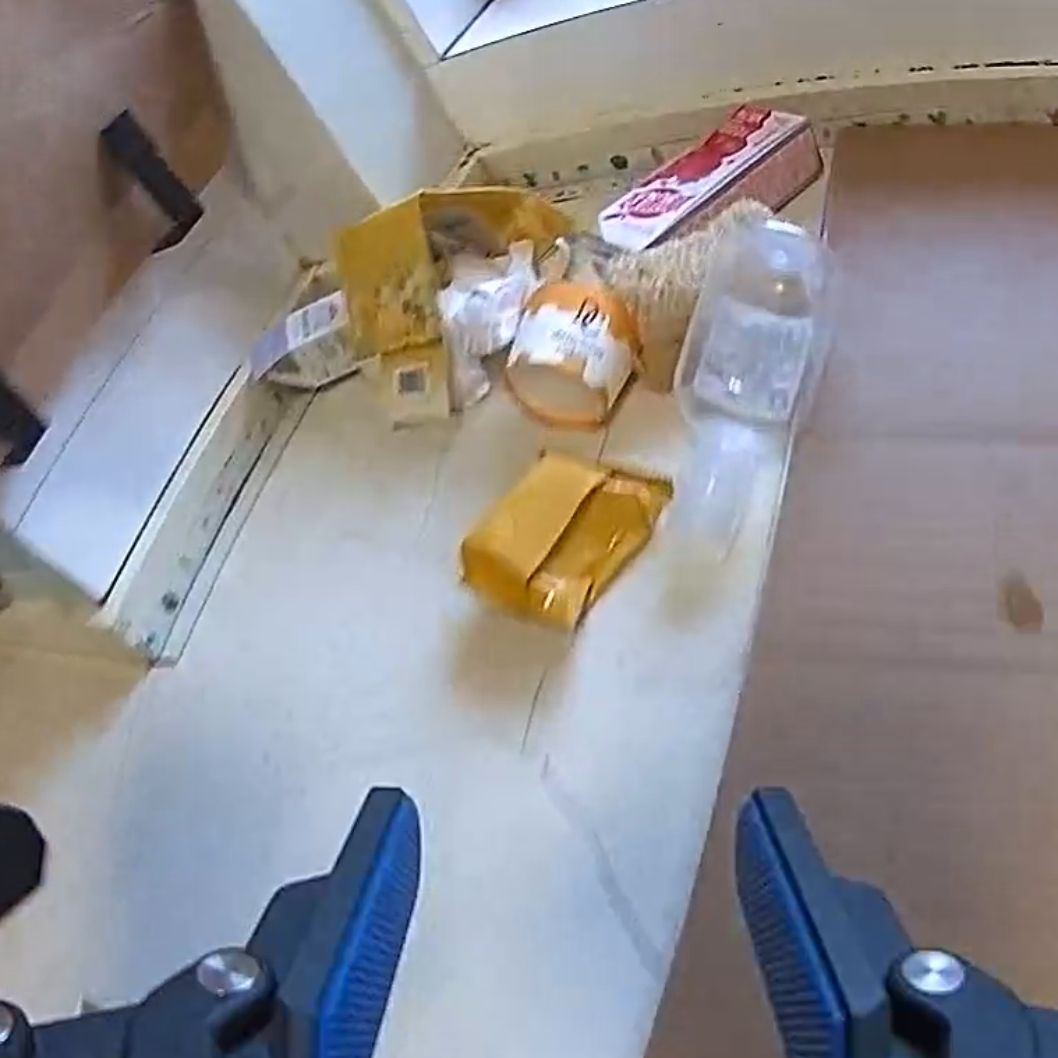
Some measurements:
With the gripper opened to 3 inches, will the orange-rimmed cup at <573, 353> fit between the fingers? Return a boolean.
true
With the gripper opened to 1 inch, will the yellow packet at <565, 541> fit between the fingers? Return a boolean.
false
The flat cardboard sheet at <976, 534> or the red-and-white box at <713, 176>, which one's closer?
the flat cardboard sheet
Who's closer to the camera, the yellow carton at <421, 262> or the yellow packet at <565, 541>?
the yellow packet
